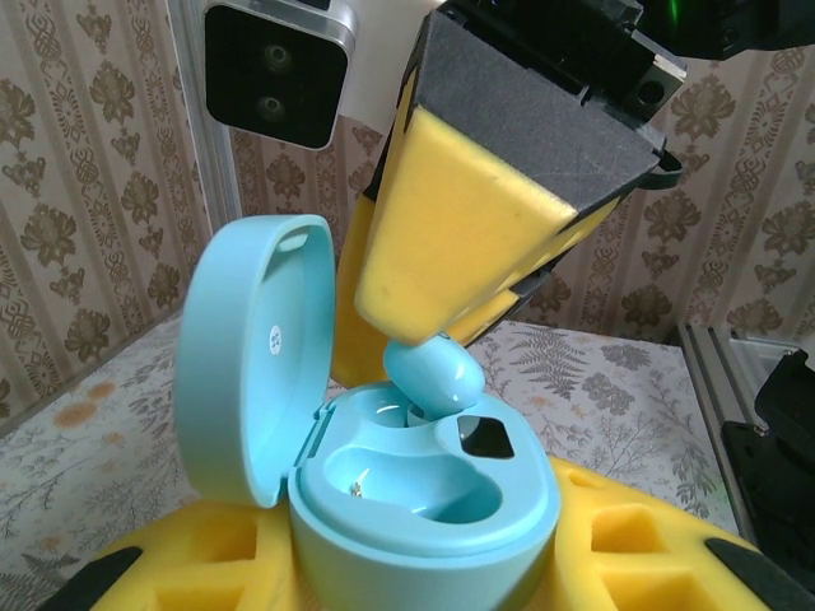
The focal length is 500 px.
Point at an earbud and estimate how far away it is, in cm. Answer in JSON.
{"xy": [437, 374], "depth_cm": 9.1}
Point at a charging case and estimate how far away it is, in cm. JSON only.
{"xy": [358, 465], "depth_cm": 7.4}
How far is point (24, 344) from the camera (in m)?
0.55
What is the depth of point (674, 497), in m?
0.45
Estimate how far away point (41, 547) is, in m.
0.40
